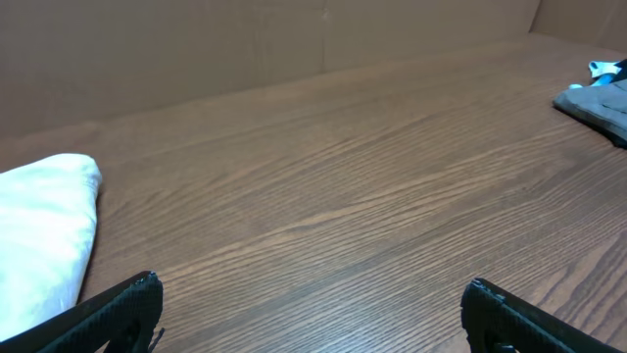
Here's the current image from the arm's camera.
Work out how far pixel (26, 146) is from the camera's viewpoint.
47 centimetres
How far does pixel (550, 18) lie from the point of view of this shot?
87 centimetres
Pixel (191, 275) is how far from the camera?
28 centimetres
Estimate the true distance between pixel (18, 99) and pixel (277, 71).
41 centimetres
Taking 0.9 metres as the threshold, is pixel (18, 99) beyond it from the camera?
no
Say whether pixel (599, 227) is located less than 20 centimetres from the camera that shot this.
no
